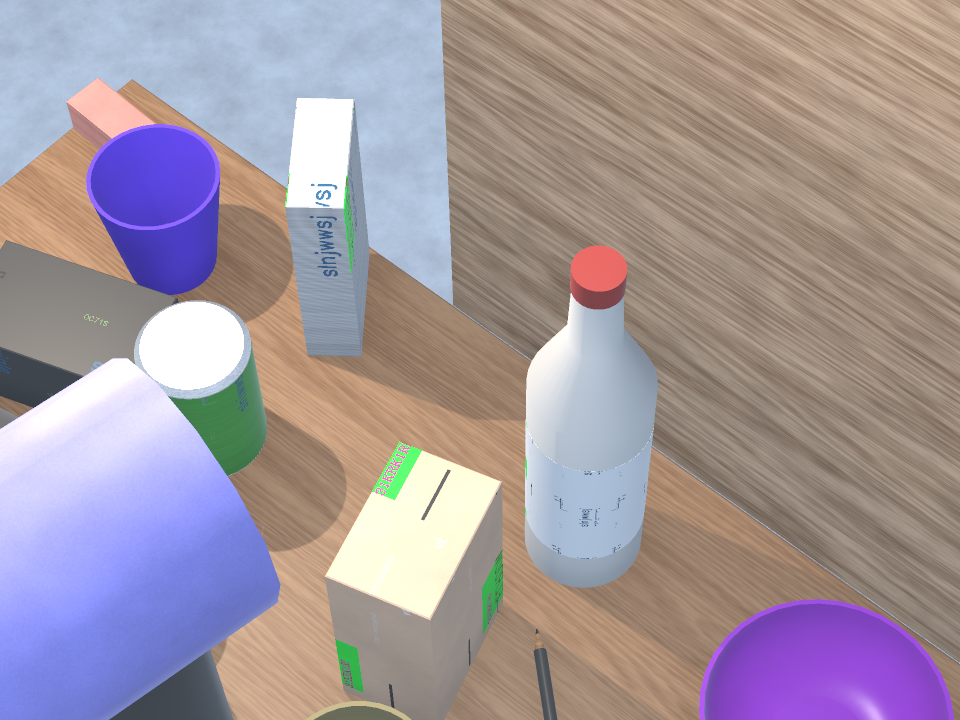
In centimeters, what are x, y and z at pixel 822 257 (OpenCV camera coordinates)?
(29.0, -8.7, 177.4)

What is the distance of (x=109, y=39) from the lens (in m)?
2.547

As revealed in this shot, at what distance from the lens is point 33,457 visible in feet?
2.367

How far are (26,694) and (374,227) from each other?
1708 millimetres

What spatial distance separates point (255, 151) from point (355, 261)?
1.099 meters

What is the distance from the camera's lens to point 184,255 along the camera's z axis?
142.9 centimetres

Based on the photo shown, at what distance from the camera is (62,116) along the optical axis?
2483 mm

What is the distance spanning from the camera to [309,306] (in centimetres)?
139.3

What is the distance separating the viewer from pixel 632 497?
1.268 meters

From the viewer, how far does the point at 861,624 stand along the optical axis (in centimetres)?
129.1

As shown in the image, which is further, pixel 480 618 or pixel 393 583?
pixel 480 618

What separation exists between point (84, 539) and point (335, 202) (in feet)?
2.021

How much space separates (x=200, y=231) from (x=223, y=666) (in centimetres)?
29.7

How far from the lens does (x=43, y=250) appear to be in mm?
1496

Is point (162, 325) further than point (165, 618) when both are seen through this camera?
Yes

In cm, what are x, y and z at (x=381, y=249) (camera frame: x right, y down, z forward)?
(-11.1, -12.5, 237.2)
